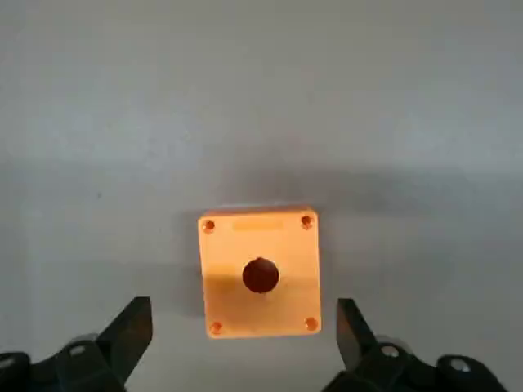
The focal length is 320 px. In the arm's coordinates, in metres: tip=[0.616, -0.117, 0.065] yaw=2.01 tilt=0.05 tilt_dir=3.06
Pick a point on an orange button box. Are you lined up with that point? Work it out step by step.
Orange button box: at (260, 270)
Where the gripper would land: (249, 276)
Gap right in the picture ≈ 0.008 m
Gap up in the picture ≈ 0.002 m
Picture right, in the arm's axes = (cos(yaw), sin(yaw)) = (cos(2.01), sin(2.01)) = (-0.425, 0.905)
Picture up, in the arm's axes = (-sin(yaw), cos(yaw)) = (-0.905, -0.425)
Move = gap right × picture right + gap up × picture up = 0.008 × (-0.425, 0.905) + 0.002 × (-0.905, -0.425) = (-0.005, 0.006) m
Goal = tip + move = (0.616, -0.117) + (-0.005, 0.006) = (0.611, -0.111) m
Length of the move = √((-0.005)² + 0.006²) = 0.008 m
Lined up (within 0.02 m)? 0.008 < 0.02, so yes
